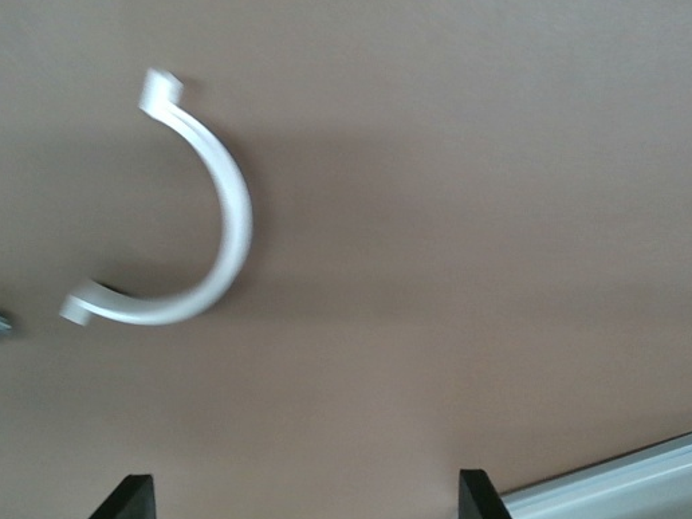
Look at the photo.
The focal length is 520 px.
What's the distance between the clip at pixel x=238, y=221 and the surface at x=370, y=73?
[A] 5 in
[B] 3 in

A

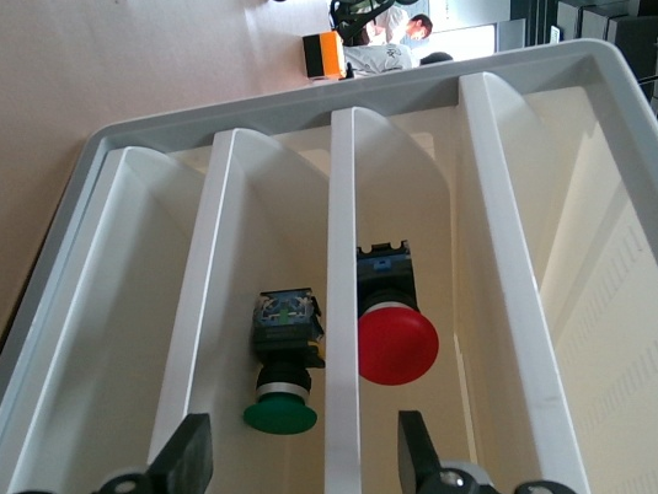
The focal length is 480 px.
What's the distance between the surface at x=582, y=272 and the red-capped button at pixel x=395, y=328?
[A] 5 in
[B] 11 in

A

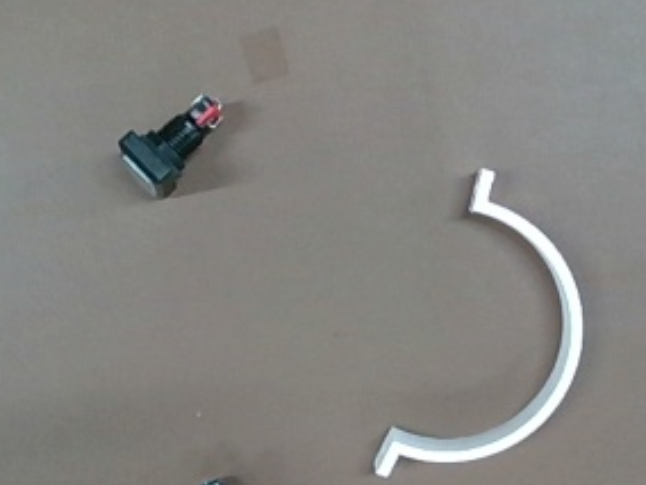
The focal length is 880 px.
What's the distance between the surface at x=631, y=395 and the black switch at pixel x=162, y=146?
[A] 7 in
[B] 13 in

B

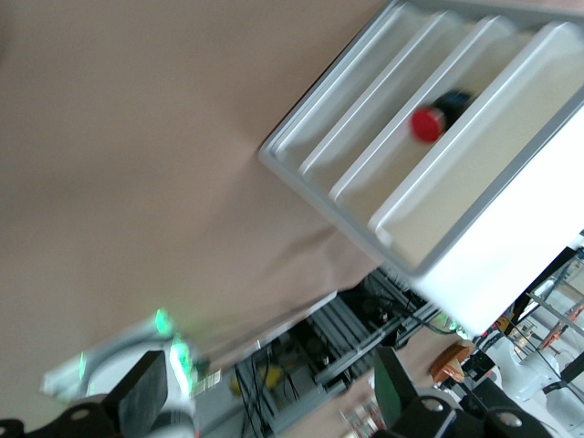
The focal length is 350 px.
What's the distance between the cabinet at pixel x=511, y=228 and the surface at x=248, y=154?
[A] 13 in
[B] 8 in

A

